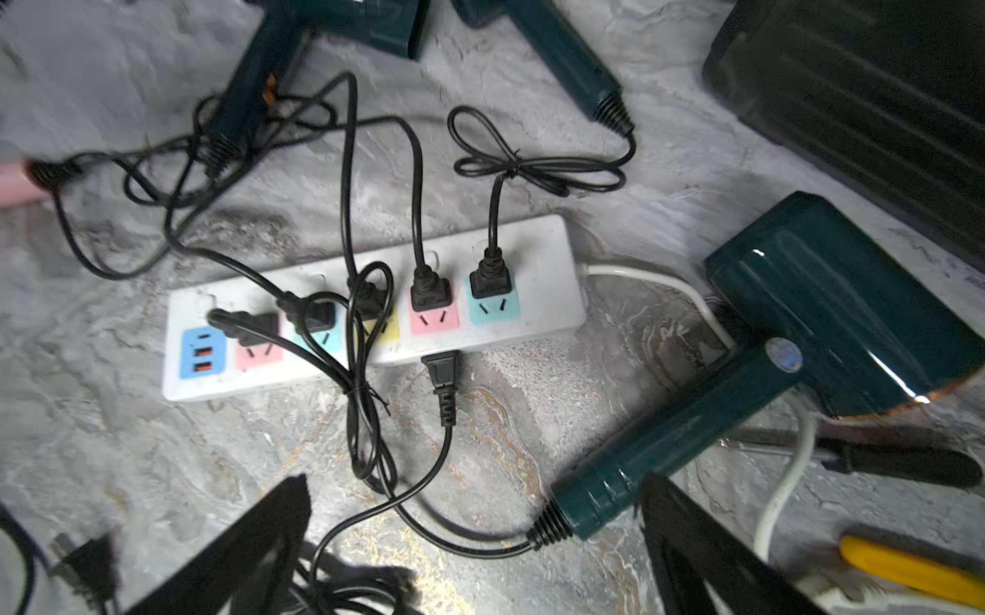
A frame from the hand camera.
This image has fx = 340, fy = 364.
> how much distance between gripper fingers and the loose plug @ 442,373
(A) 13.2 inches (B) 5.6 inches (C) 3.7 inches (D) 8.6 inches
(B)
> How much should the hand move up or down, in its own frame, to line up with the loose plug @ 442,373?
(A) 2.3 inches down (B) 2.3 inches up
(A)
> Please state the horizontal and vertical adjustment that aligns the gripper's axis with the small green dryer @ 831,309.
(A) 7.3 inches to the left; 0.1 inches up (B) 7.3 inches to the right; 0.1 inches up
(B)
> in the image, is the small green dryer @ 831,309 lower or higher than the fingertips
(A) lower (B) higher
(B)
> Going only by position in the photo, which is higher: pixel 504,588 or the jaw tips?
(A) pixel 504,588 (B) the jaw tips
(B)
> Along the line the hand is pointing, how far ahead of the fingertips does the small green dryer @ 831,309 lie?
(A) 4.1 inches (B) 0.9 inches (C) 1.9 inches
(A)
